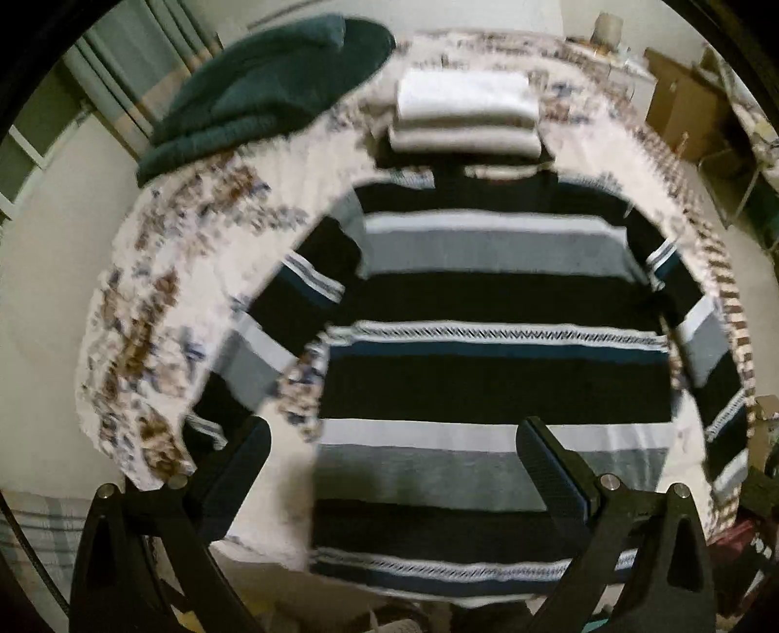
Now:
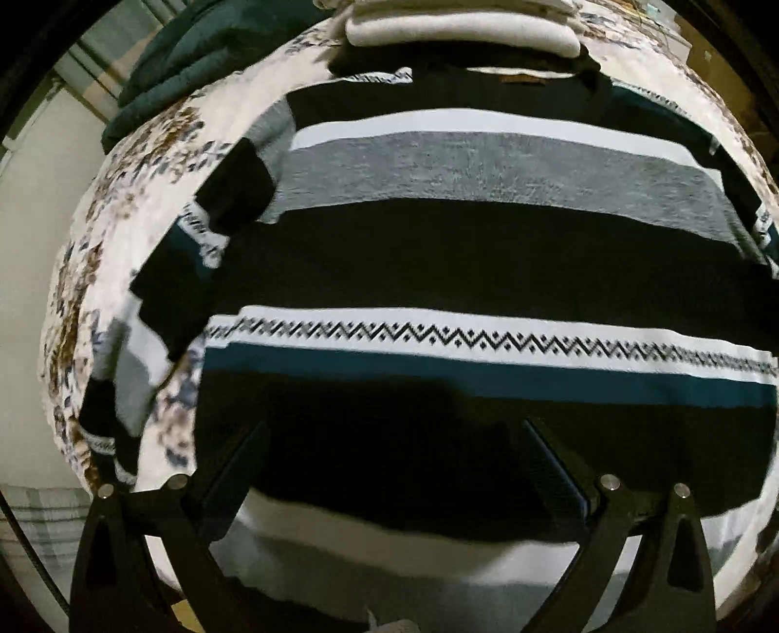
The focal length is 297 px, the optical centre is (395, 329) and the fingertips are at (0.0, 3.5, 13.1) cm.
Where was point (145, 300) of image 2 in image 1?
[263, 317]
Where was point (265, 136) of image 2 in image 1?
[346, 218]
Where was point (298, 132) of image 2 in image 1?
[366, 216]
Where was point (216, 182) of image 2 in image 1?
[314, 245]
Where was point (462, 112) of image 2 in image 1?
[465, 211]
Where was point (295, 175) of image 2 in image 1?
[374, 250]
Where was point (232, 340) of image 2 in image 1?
[355, 340]
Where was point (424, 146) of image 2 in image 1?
[446, 237]
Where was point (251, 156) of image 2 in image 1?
[338, 231]
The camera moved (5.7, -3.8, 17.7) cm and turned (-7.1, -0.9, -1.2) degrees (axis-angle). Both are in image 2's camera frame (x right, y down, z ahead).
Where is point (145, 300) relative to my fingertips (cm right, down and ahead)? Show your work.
Same point in image 1: (263, 317)
Lens distortion: too large to triangulate
Estimated depth ≈ 20.0 cm
Right of the camera ≈ -23.0 cm
Down from the camera ≈ -2.7 cm
From the fingertips = (right, down, depth) - fingertips = (-23.0, -2.7, 20.0) - (0.0, 3.5, 13.1) = (-23.0, -6.2, 6.9) cm
If I closed now, would that point be between the fingertips? no
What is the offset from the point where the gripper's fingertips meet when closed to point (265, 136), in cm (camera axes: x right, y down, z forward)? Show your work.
Same point in image 1: (346, 218)
Lens distortion: too large to triangulate
Estimated depth ≈ 21.8 cm
Right of the camera ≈ -12.4 cm
Down from the camera ≈ -18.4 cm
From the fingertips = (right, down, depth) - fingertips = (-12.4, -18.4, 21.8) - (0.0, 3.5, 13.1) = (-12.4, -21.9, 8.7) cm
If I closed now, would that point be between the fingertips? no
